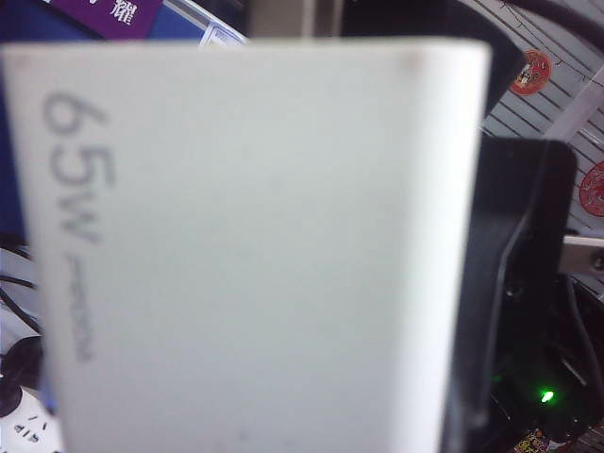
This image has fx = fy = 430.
Prompt: From the camera's point of view, is the surface at 34,388 more than 90 cm away? Reply YES or NO.
Response: NO.

Prompt: Camera-to-surface at 23,358 range (centimetres)? Round it.
Response: About 46 cm.

Prompt: Say how much deeper the surface at 563,92 sits than the surface at 217,40. Use centimetres. Round it.
Response: About 101 cm.

Prompt: The surface at 546,58 is less than 100 cm from camera, true? Reply YES or NO.
Response: NO.

